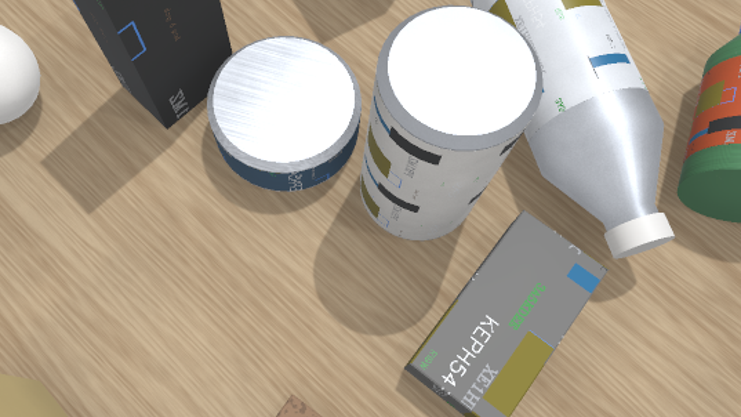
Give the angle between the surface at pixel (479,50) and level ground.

0 deg.

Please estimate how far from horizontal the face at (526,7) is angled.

40 deg.

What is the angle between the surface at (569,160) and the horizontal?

67 deg.

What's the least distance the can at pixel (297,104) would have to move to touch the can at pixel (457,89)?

0.9 cm.

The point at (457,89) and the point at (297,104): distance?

11.7 cm.

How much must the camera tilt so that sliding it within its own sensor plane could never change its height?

21 deg.

